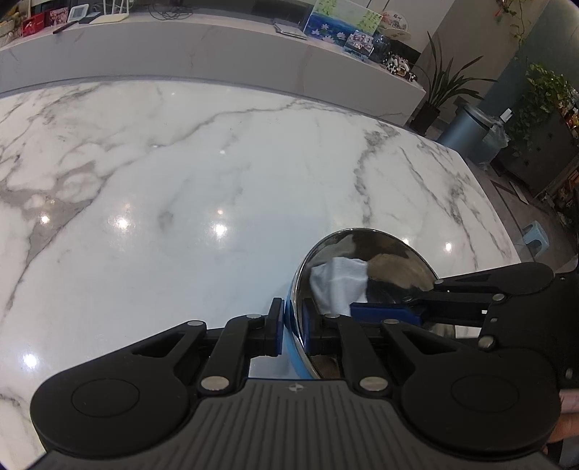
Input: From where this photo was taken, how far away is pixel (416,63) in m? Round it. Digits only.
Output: 1.4
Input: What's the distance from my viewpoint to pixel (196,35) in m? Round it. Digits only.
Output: 0.9
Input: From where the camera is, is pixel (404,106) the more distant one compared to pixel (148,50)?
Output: Yes.
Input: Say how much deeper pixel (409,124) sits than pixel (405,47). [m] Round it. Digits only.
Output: 0.4
